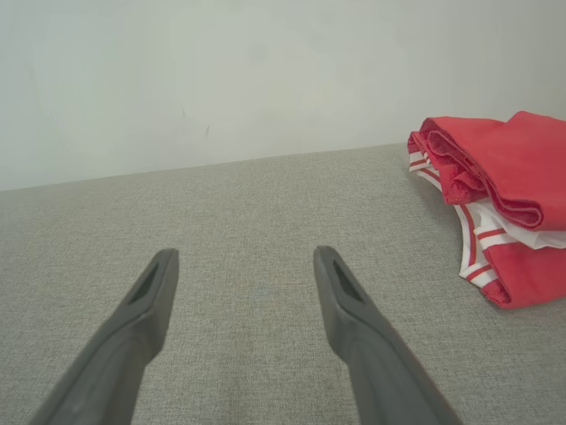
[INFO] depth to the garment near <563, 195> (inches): 7.9
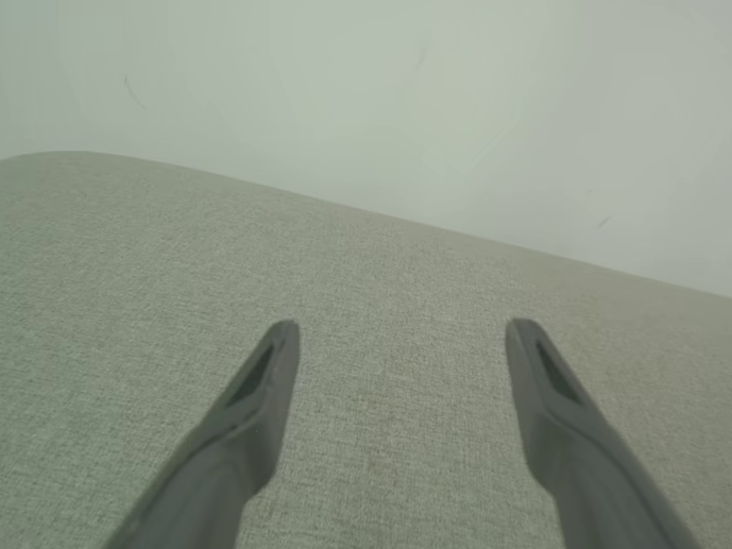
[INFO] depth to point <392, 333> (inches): 11.4
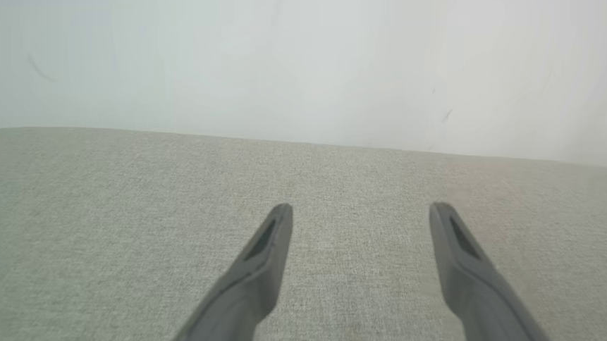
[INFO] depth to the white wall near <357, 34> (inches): 18.7
